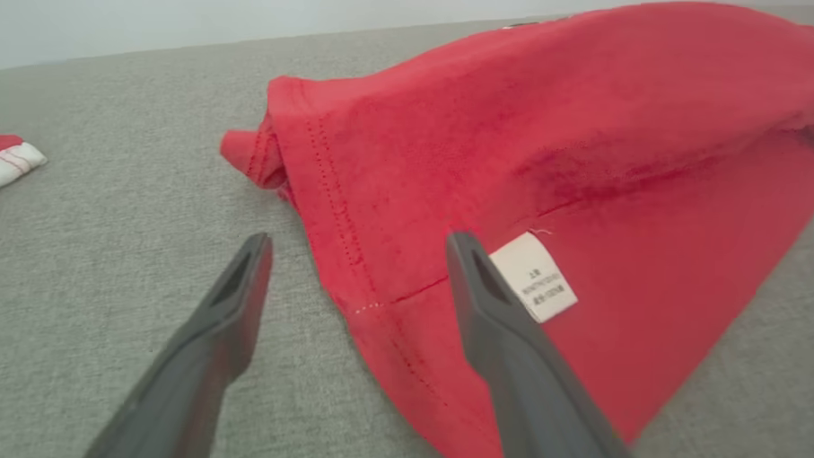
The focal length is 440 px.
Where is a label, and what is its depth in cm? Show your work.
Pixel: (533, 275)
Edge pixels: (510, 242), (558, 313)
Apparent size = √((558 − 510)² + (313 − 242)²) = 86 px
Actual size ≈ 3.2 cm
Distance = focal length × actual size ÷ apparent size = 440 × 3.2 ÷ 86 = 16.4 cm
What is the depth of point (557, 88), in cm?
18.9
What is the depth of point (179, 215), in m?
0.199
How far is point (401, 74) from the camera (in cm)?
18.3
